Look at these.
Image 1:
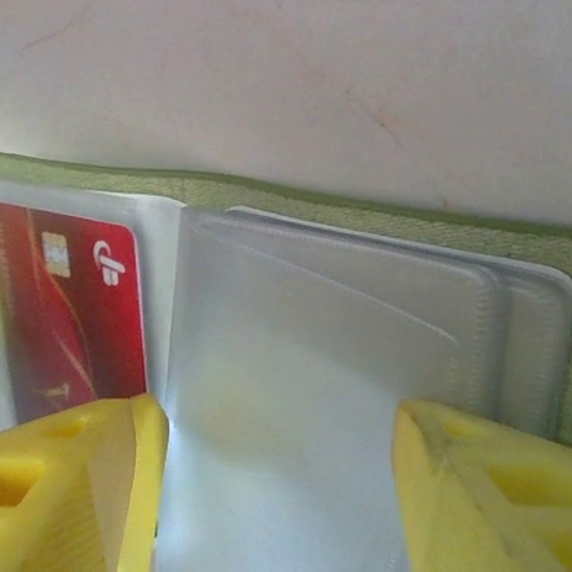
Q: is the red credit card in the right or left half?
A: Left
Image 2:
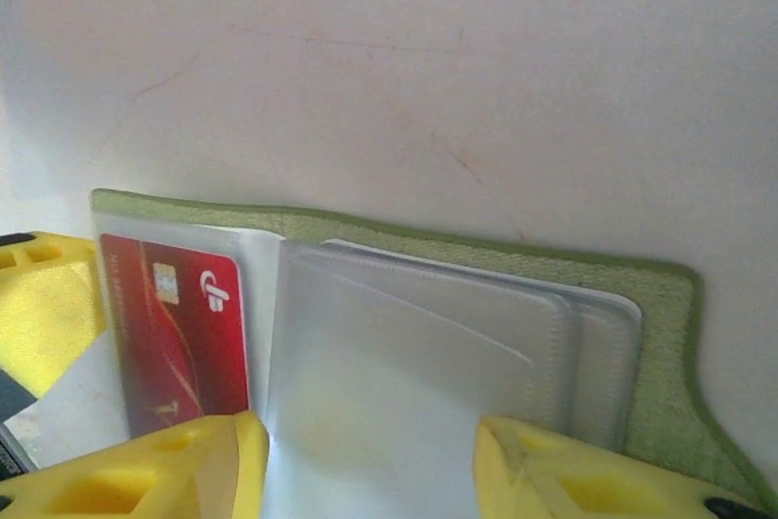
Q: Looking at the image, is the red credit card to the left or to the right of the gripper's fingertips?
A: Left
